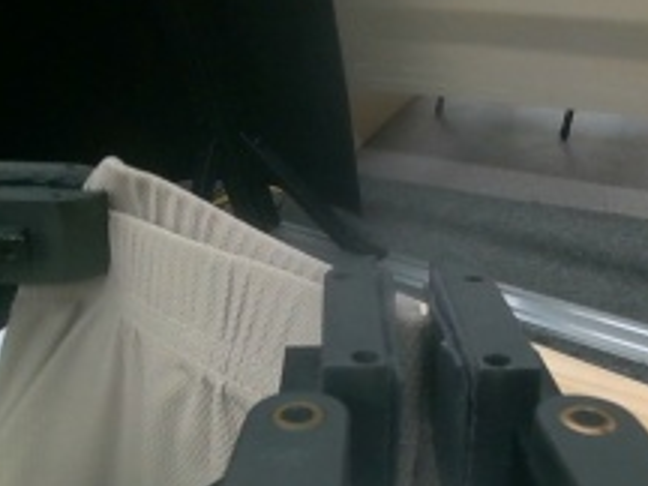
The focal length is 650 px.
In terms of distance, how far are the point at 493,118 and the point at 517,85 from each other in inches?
20.78

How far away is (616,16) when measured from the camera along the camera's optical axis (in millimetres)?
1226

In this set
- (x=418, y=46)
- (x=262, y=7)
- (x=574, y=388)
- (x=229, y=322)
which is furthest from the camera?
(x=418, y=46)

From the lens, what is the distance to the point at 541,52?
1.350 metres

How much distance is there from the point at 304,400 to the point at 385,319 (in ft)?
0.070

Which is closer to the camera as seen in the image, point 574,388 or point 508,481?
point 508,481

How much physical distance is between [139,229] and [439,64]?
4.681 feet

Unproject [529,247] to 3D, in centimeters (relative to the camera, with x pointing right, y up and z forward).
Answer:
(46.5, -1.1, 146.0)

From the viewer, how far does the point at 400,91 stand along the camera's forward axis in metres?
1.607

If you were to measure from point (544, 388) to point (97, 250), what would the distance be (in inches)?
5.11

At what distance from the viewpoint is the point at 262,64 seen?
3.918 feet

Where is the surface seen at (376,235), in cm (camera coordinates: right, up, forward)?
(13.2, 1.7, 162.2)

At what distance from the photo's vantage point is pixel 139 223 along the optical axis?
0.563ft

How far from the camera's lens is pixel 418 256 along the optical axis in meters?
1.527

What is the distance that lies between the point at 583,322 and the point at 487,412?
49.93 inches

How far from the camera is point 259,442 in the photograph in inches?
2.58

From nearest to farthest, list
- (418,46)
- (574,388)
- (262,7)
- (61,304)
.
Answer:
1. (61,304)
2. (574,388)
3. (262,7)
4. (418,46)

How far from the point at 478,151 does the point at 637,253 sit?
0.578m

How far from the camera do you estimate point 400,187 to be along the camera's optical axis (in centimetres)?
176.2

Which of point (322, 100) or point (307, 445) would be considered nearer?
point (307, 445)

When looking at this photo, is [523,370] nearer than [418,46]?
Yes

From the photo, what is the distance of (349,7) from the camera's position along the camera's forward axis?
5.067 feet

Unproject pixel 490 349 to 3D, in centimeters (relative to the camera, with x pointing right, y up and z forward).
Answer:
(2.1, -1.3, 8.0)
